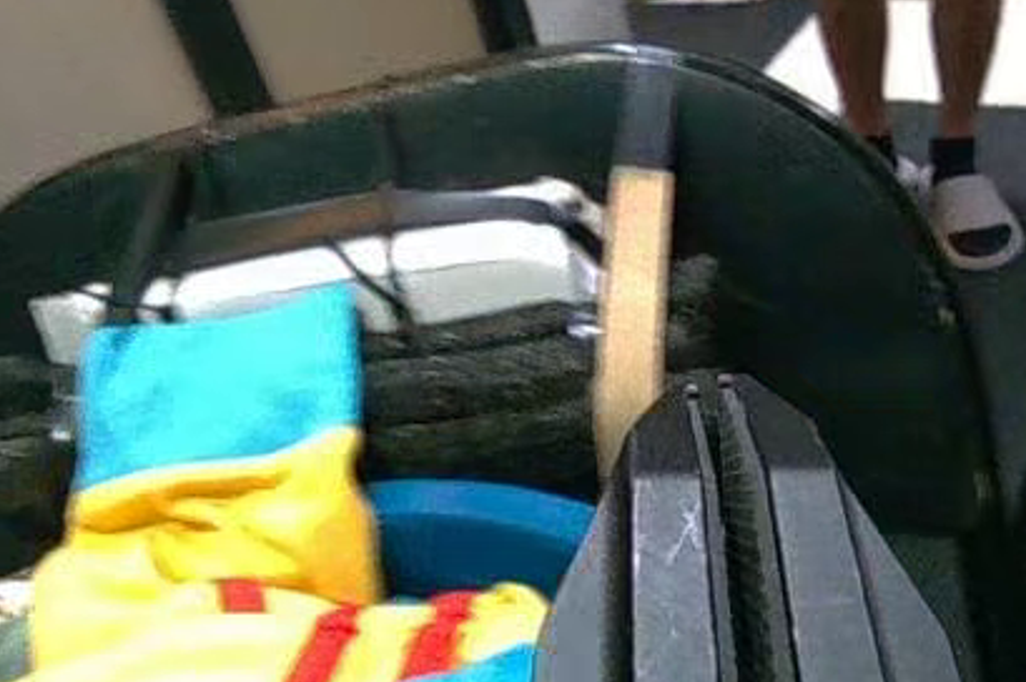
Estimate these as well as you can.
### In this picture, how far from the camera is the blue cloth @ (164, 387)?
308 mm.

